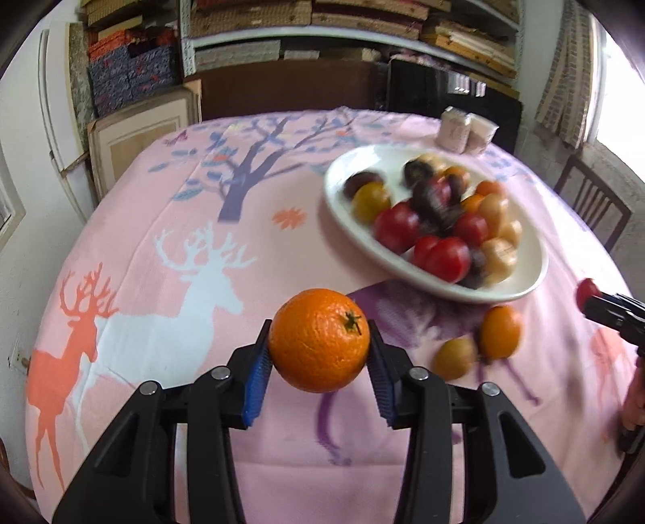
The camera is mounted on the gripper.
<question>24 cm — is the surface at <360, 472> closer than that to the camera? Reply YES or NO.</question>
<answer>YES</answer>
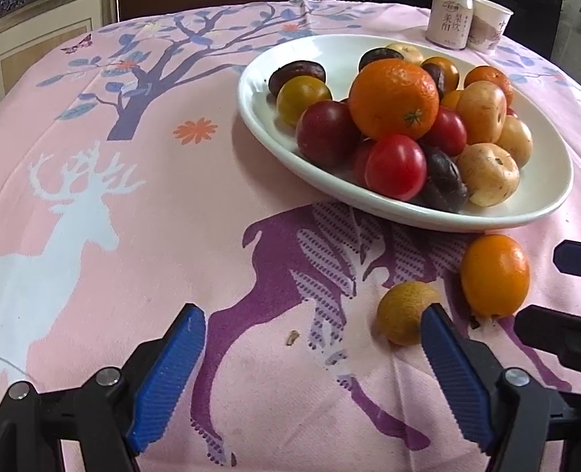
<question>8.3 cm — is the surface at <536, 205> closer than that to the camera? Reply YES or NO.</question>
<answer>NO</answer>
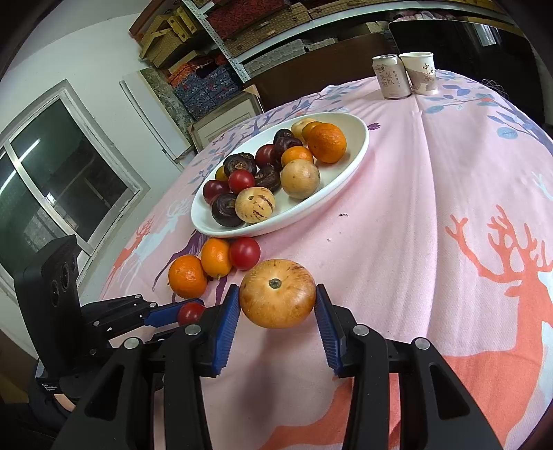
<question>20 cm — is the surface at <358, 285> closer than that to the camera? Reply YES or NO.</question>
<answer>YES</answer>
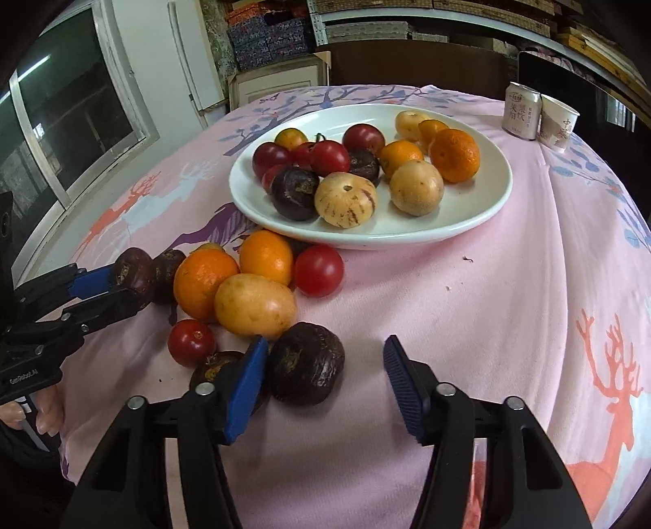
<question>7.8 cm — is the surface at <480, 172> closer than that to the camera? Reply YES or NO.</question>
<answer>NO</answer>
